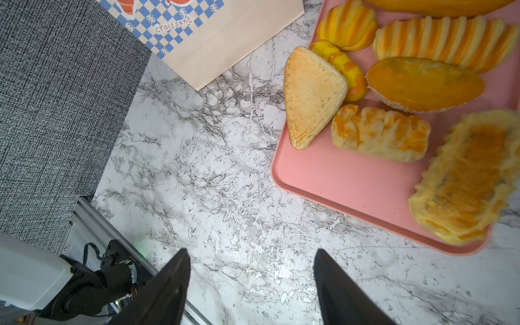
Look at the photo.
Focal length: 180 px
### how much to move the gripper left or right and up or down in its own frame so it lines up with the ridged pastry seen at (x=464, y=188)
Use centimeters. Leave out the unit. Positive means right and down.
23.0, 2.9

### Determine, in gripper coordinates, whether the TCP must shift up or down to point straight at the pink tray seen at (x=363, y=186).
down

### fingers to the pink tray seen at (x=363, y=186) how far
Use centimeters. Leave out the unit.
23.8

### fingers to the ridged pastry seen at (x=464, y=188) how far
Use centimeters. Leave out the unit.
25.1

